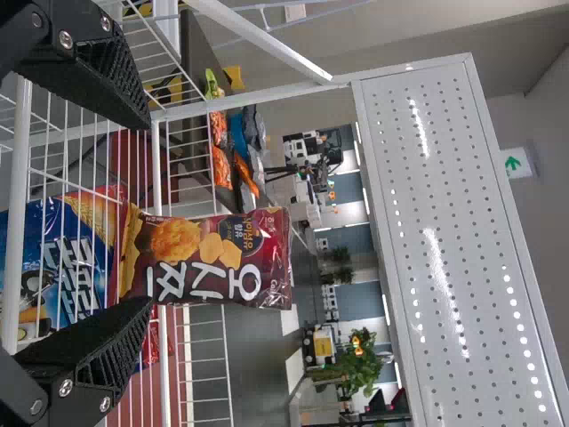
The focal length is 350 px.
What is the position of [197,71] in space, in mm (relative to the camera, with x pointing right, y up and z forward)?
(-379, 586, 1460)

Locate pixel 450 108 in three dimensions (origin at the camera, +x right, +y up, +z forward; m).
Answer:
(0.243, 0.154, 0.523)

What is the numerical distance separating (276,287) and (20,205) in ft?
1.058

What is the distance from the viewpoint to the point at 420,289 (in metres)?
0.471

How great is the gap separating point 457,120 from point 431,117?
0.037 meters

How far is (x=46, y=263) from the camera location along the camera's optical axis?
1.401ft

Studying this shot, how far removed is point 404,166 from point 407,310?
0.203 m

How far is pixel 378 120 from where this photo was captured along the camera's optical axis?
533 millimetres

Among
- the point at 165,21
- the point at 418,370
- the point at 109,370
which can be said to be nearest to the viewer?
the point at 109,370

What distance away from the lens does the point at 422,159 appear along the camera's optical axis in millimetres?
511

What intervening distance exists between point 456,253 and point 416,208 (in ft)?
0.265

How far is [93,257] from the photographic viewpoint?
1.379 ft

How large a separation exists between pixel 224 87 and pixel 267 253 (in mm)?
1471

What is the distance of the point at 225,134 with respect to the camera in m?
1.550

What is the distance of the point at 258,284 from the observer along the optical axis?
50.1 cm

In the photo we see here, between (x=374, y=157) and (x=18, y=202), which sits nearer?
(x=18, y=202)

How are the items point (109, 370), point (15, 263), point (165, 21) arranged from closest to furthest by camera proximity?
1. point (109, 370)
2. point (15, 263)
3. point (165, 21)

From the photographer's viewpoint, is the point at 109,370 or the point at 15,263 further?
the point at 15,263

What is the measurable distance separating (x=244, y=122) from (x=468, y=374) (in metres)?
1.506

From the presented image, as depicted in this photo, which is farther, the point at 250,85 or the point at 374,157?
the point at 250,85

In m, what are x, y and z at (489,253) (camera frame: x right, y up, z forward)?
(0.271, -0.056, 0.469)

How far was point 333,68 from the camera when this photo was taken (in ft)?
6.810

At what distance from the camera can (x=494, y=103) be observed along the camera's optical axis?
8.289ft
